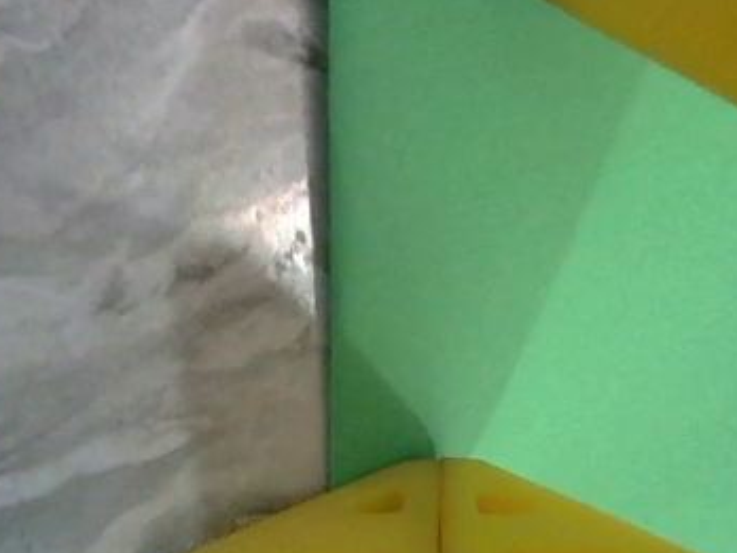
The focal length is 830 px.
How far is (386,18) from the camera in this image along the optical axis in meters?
0.068

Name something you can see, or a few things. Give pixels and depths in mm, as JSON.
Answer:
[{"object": "paper", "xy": [581, 261], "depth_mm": 98}]

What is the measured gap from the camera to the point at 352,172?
0.072 m

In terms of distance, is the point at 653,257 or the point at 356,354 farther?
the point at 653,257

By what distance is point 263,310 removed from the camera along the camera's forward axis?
0.236 feet

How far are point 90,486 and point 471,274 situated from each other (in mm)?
41

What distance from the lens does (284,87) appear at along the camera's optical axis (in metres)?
0.064

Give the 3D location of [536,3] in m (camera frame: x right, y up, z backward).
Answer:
(0.016, 0.026, -0.078)

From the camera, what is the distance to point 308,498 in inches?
3.33

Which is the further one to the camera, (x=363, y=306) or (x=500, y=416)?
(x=500, y=416)

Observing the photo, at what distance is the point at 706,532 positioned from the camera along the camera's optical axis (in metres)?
0.149

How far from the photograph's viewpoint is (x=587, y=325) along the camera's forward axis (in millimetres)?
104

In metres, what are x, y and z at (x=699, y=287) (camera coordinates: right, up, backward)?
(0.048, -0.002, -0.118)

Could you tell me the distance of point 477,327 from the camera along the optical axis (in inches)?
3.58

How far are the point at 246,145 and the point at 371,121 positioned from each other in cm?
1.2

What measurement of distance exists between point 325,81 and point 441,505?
0.041 meters

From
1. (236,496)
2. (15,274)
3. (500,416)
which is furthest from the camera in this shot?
(500,416)
